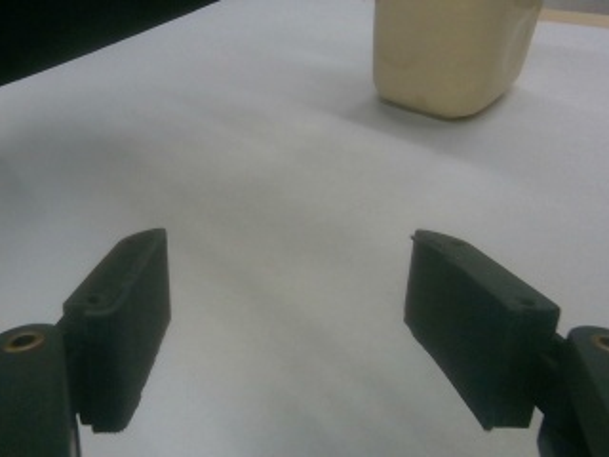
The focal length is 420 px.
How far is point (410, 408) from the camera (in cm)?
15.0
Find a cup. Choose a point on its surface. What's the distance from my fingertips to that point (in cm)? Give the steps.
Where the fingertips would meet: pixel (283, 252), depth ≈ 11.2 cm
Cup: pixel (450, 50), depth ≈ 24.9 cm
Ahead = object depth − fingertip depth = 24.9 − 11.2 = 13.7 cm
Right of the fingertips ≈ 11.2 cm
Down from the fingertips ≈ -11.4 cm
Total distance = √(ahead² + right² + down²) = √(13.7² + 11.2² + (-11.4)²) = 21.0 cm
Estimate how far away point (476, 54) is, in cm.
24.5
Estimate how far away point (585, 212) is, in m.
0.207
